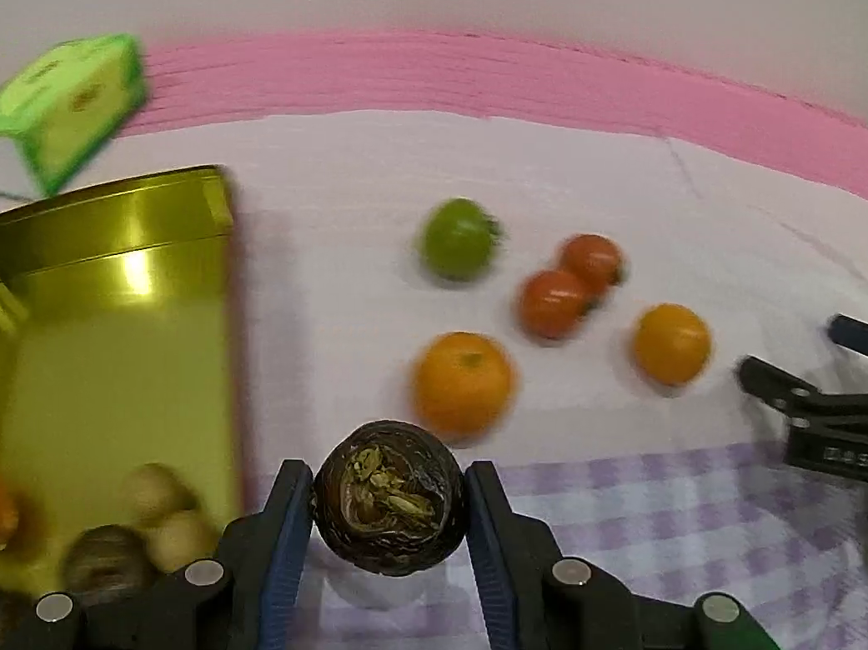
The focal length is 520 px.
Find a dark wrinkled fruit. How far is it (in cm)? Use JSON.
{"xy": [389, 512], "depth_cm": 10.4}
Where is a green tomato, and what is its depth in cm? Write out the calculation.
Pixel: (457, 237)
Edges: (439, 281), (478, 204)
Apparent size = sqrt((478 - 439)**2 + (281 - 204)**2) = 86 px
Actual size ~ 4.2 cm
Distance from the camera = focal length * actual size / apparent size = 520 * 4.2 / 86 = 25.4 cm
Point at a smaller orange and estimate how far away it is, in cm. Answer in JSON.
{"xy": [672, 344], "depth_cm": 20.5}
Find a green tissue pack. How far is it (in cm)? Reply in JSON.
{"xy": [58, 120], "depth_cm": 26.7}
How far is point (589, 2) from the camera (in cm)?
37.7
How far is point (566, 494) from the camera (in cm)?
19.1
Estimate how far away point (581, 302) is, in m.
0.219
